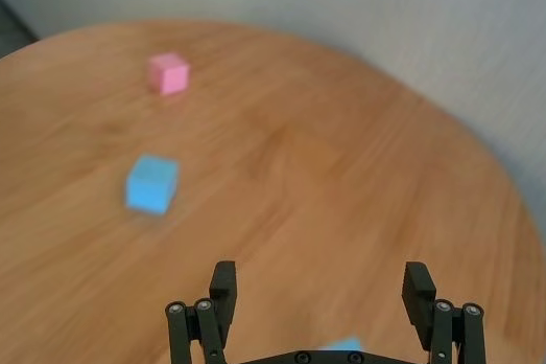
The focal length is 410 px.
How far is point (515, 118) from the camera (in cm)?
53.9
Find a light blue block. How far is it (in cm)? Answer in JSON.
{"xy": [152, 177], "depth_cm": 31.2}
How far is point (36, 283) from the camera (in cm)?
26.3
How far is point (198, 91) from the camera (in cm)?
47.5
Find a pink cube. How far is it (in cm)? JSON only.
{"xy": [169, 70], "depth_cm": 43.7}
